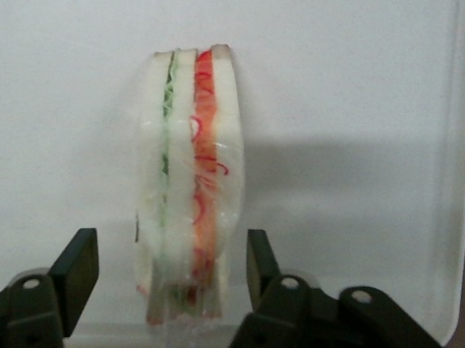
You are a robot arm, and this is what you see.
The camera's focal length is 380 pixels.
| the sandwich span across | 0.050 m |
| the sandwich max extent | 0.144 m |
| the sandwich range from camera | 0.172 m |
